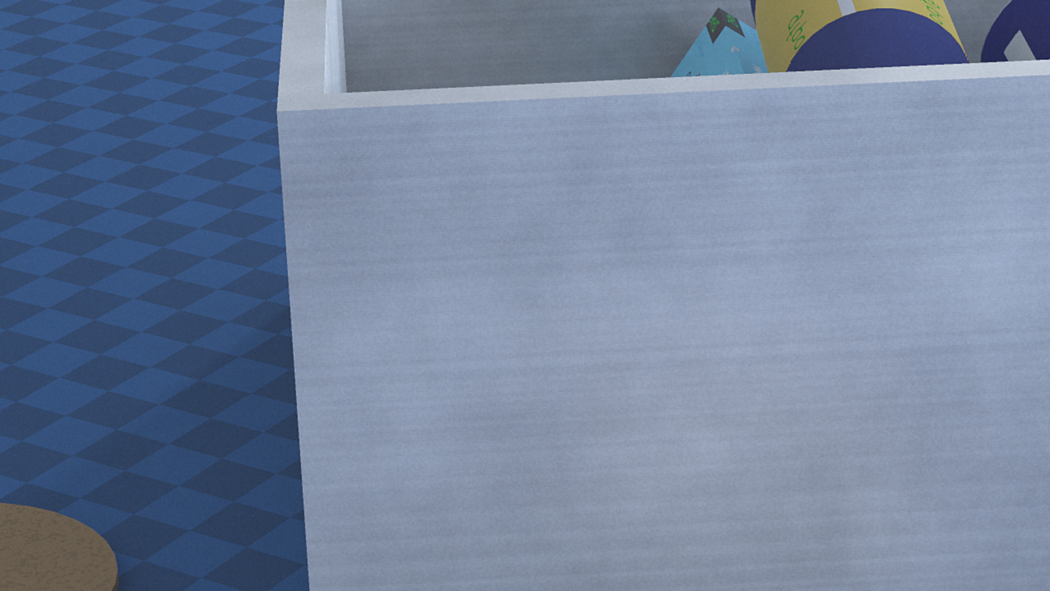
Are the camera and pixel 467,417 less than 520 mm apart? Return a boolean. -> False
Is pixel 406,111 less than 1000 mm away from where the picture was taken? Return a boolean. -> True
Estimate, in the real 3D scene, the distance from pixel 406,111 to pixel 285,295. Report lengths in mm. Number only. -> 335
